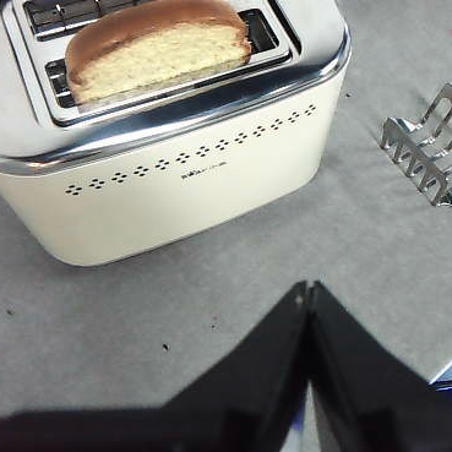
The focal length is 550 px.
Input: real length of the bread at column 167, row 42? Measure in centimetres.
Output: Best guess, 10.2 cm.
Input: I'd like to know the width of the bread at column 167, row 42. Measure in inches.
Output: Approximately 1.8 in.
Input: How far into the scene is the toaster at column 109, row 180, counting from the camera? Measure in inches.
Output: It's about 13.2 in away.
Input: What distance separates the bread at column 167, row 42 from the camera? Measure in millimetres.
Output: Approximately 309 mm.
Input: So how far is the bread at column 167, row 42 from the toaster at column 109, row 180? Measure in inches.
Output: approx 3.6 in
